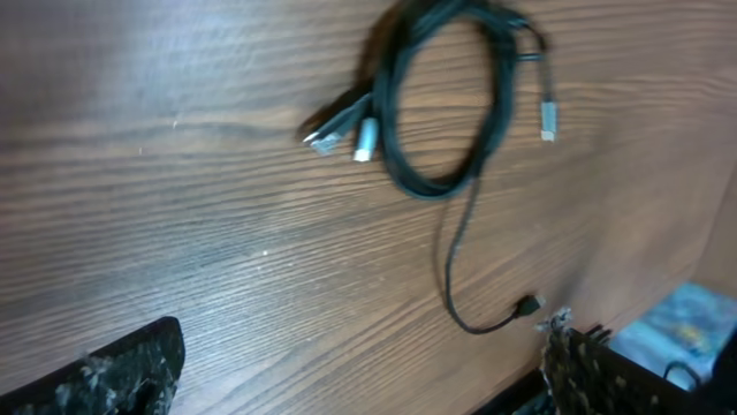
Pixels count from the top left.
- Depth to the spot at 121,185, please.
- 17.3 cm.
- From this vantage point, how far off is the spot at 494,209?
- 33.6 cm.
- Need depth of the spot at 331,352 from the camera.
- 28.0 cm.
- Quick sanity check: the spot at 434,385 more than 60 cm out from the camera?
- No.
